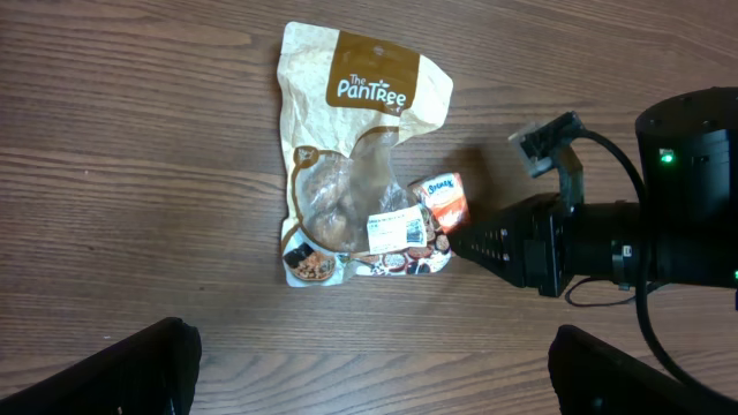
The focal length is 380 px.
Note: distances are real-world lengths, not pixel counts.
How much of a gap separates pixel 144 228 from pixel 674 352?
1.953 ft

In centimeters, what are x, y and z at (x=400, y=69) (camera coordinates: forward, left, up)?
(29.5, -2.4, 10.9)

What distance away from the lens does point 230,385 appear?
1.067ft

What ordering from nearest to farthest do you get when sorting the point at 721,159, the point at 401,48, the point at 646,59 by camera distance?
the point at 721,159
the point at 401,48
the point at 646,59

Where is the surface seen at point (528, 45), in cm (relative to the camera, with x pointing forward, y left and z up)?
(40.3, -17.1, 17.7)

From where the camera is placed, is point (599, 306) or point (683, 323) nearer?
point (599, 306)

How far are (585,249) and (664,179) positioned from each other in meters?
0.071

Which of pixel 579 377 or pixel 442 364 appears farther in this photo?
pixel 442 364

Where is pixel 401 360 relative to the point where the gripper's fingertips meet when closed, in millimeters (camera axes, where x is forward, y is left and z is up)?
(269, -31, -114)

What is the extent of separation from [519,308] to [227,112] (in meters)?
0.348

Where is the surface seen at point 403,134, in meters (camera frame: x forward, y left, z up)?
(0.324, -0.028, 0.064)

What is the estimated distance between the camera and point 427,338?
37.1 cm

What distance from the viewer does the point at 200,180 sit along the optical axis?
320 mm

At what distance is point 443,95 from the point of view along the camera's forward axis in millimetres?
321

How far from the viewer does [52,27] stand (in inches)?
11.56

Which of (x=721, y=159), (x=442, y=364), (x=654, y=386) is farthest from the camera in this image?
(x=442, y=364)

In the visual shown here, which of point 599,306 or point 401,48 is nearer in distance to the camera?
point 401,48

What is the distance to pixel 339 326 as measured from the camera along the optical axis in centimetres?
34.9

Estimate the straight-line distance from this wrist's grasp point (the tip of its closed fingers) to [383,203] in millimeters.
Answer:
228

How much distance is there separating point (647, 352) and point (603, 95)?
308mm

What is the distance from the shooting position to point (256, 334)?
33.1 cm

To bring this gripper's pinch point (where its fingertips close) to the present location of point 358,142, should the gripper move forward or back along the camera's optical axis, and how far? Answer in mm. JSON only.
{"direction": "forward", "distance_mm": 215}

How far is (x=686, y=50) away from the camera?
1.513 ft

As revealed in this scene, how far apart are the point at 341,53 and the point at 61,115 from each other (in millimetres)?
228

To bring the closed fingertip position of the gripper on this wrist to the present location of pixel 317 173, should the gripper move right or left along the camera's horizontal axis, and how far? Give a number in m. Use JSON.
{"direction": "left", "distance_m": 0.045}

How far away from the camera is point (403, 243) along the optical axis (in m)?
0.310

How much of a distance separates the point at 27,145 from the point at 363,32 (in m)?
0.295
